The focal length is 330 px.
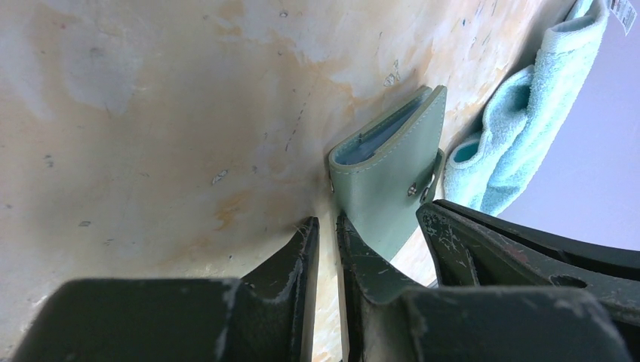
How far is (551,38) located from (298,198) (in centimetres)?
25.2

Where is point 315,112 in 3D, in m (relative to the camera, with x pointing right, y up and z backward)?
(-0.003, 0.024, -0.116)

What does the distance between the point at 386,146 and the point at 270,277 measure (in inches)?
2.88

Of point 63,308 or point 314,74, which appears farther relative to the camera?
point 314,74

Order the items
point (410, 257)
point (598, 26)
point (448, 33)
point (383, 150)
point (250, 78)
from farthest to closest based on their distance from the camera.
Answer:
point (410, 257)
point (598, 26)
point (448, 33)
point (383, 150)
point (250, 78)

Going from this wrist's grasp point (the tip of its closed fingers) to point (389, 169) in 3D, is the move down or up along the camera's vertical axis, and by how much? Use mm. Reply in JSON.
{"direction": "up", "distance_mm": 24}

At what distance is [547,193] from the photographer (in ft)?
1.802

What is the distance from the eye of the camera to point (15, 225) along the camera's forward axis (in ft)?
0.213

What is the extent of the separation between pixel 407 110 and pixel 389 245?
0.274 ft

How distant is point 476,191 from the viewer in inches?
13.65

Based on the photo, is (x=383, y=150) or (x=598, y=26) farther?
(x=598, y=26)

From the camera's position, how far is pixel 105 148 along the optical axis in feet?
0.230

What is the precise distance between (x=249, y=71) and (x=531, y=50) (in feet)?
1.029

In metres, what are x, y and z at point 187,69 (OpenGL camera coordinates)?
(-0.032, 0.026, -0.075)

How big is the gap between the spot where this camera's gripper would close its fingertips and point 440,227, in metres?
0.057

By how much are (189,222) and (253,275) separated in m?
0.028

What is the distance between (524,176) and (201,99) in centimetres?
37.2

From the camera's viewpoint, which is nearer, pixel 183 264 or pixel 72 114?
pixel 72 114

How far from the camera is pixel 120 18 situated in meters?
0.061

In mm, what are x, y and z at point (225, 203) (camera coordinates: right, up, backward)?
(-32, -7, -105)

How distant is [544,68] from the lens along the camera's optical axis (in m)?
0.261

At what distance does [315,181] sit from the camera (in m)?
0.137

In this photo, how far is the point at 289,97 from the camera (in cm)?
10.3

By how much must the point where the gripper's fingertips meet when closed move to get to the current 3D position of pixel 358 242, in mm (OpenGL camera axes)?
(11, -2, 36)

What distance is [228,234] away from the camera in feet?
0.371

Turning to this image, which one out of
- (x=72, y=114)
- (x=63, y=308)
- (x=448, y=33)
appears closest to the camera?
(x=63, y=308)

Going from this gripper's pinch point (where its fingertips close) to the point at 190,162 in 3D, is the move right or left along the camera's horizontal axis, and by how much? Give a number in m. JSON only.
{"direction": "left", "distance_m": 0.036}
